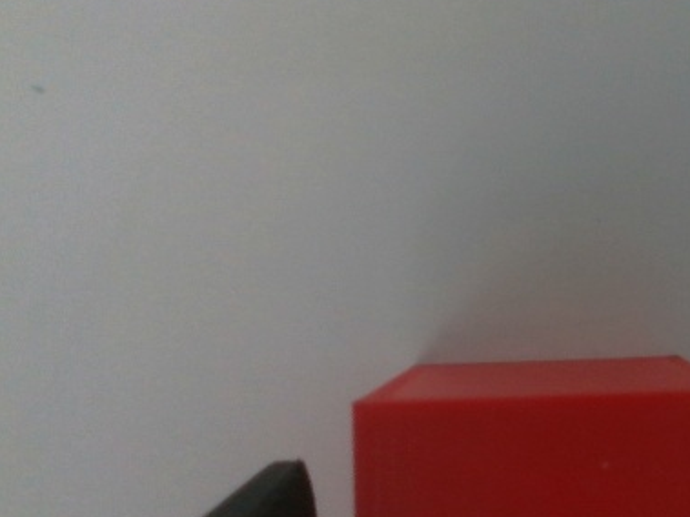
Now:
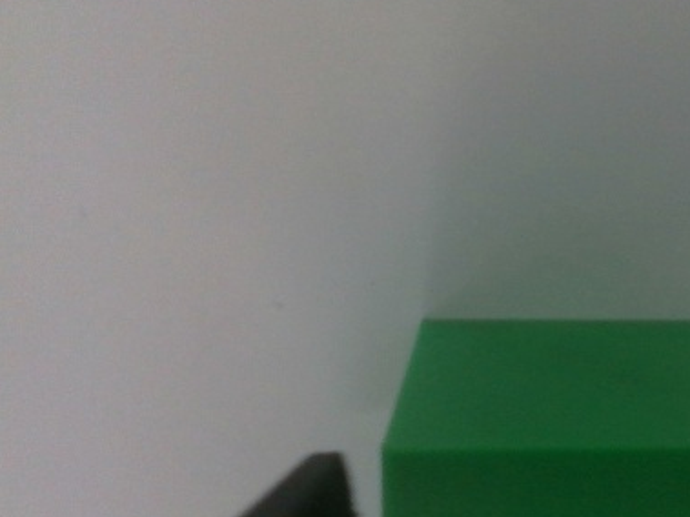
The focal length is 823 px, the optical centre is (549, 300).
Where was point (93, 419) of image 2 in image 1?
out of view
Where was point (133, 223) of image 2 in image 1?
out of view
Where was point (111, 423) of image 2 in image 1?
out of view
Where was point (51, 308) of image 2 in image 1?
out of view
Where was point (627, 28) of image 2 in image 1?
out of view
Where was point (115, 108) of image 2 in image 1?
out of view
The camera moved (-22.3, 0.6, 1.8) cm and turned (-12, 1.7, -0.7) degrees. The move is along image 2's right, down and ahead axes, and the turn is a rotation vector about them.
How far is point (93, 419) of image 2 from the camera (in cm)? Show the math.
Same point in image 1: out of view, so can't triangulate
Depth ≈ 15.7 cm
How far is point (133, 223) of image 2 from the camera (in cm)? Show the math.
Same point in image 1: out of view, so can't triangulate
Depth ≈ 15.1 cm
